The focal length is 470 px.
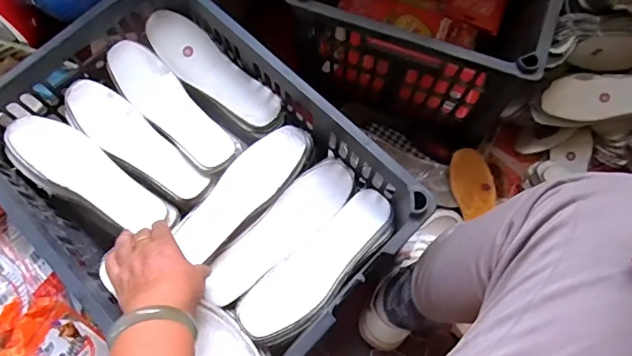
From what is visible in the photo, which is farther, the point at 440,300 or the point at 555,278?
the point at 440,300

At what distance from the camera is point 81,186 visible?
593mm

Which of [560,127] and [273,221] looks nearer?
[273,221]

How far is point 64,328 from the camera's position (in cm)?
67.9

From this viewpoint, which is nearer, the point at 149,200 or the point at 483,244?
the point at 483,244

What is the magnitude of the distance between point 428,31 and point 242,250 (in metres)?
0.516

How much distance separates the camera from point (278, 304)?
55.2cm

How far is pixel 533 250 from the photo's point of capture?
1.237 feet

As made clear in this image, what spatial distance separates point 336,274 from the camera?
0.562 m

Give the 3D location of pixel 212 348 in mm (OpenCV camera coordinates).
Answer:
(-114, 187, 511)

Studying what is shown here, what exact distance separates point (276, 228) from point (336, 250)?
8.4 centimetres

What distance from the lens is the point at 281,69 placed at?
22.55 inches

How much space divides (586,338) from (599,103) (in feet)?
1.874

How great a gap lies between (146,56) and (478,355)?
559 millimetres

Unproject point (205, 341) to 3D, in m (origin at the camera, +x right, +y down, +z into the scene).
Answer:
(-0.121, 0.180, 0.513)

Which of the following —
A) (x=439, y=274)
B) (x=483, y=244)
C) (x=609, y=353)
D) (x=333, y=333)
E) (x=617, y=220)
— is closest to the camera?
(x=609, y=353)

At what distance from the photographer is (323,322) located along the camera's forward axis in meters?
0.478

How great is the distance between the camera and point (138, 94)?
0.642m

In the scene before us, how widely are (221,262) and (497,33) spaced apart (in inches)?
23.74

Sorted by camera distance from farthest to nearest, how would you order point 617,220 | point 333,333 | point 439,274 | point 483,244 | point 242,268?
point 333,333 > point 242,268 > point 439,274 > point 483,244 > point 617,220

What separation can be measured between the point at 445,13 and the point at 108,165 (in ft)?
2.070

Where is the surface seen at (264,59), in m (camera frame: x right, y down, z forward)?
(-0.064, -0.148, 0.579)

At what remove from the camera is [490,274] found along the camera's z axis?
423 mm
